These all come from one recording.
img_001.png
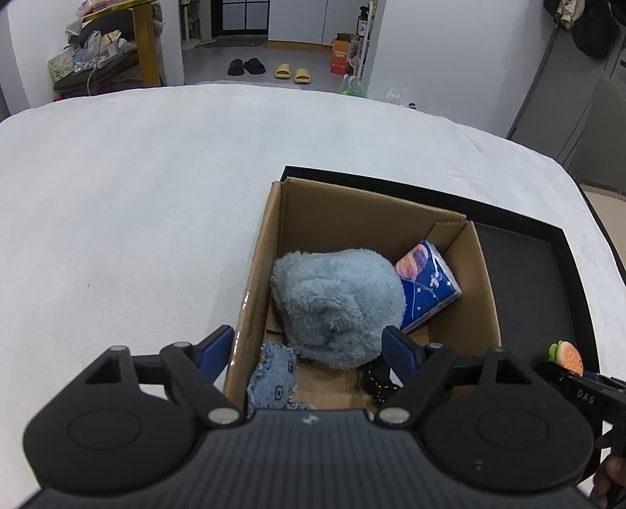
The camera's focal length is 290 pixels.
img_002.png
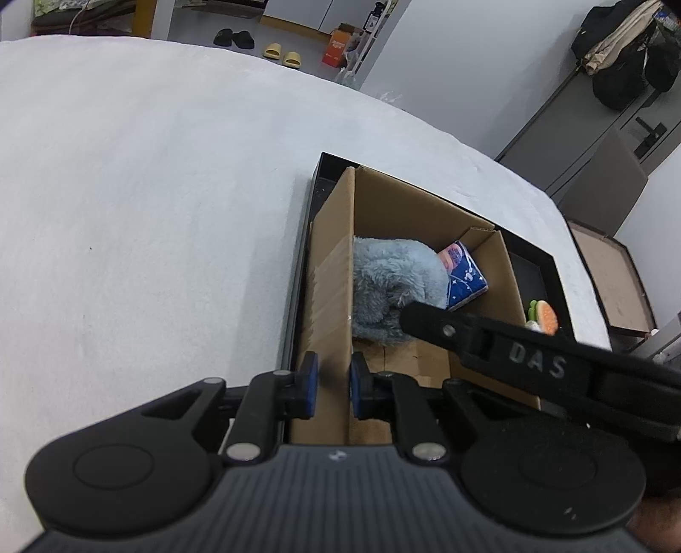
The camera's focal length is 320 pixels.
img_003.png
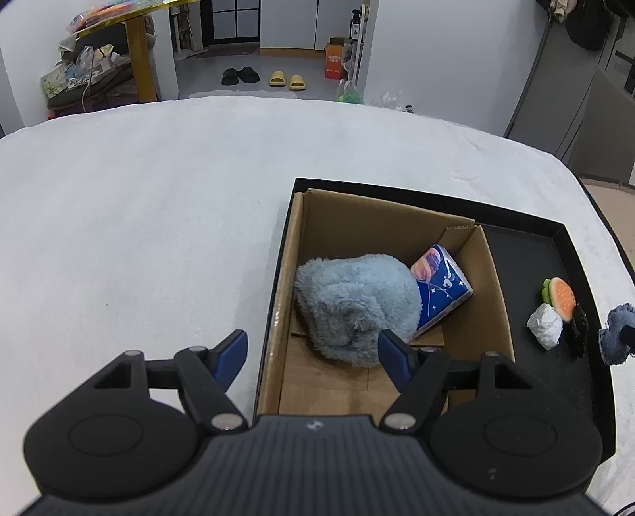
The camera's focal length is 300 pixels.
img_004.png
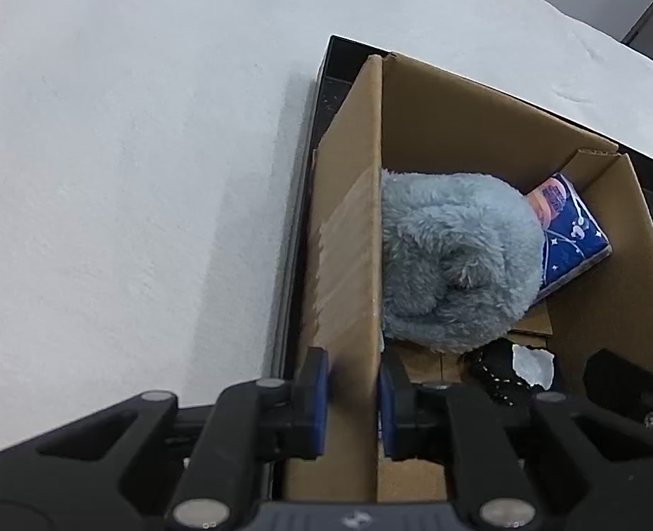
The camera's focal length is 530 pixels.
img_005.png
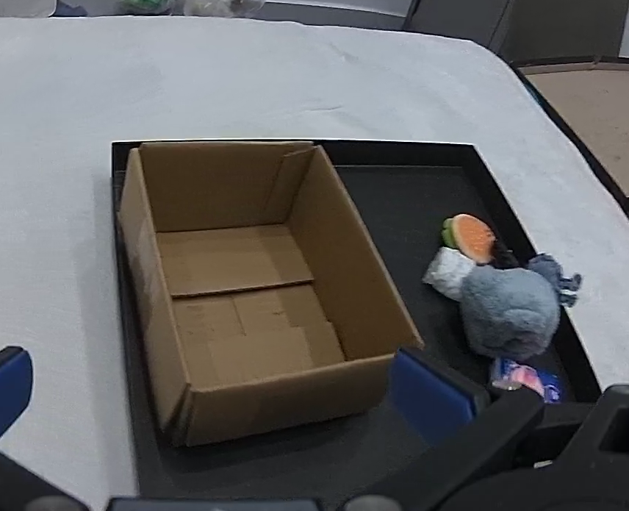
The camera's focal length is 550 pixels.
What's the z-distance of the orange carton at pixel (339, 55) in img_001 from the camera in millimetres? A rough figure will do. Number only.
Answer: 1627
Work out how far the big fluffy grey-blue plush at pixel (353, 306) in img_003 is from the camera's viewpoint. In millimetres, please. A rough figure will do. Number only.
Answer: 178
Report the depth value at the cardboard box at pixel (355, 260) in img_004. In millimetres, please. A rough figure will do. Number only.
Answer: 165
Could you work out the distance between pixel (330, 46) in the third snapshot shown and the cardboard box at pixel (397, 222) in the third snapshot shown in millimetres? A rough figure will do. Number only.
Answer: 1987
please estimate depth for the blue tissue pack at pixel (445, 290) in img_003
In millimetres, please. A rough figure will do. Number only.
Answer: 210
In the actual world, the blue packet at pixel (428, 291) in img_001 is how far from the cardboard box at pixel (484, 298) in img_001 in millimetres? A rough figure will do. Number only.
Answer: 42
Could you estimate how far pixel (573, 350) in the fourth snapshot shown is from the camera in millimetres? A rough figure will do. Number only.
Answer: 258
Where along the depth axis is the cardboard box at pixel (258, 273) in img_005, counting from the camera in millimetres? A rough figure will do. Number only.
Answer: 447
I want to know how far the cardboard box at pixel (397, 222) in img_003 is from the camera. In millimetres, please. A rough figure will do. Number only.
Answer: 225
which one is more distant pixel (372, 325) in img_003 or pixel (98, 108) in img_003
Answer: pixel (98, 108) in img_003
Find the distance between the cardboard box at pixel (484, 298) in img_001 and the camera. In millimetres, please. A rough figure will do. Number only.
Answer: 166
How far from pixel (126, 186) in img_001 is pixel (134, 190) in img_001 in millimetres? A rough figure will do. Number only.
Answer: 21
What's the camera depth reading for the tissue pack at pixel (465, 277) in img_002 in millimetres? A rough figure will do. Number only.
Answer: 253
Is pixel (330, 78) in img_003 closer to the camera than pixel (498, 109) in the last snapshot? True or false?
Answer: False.
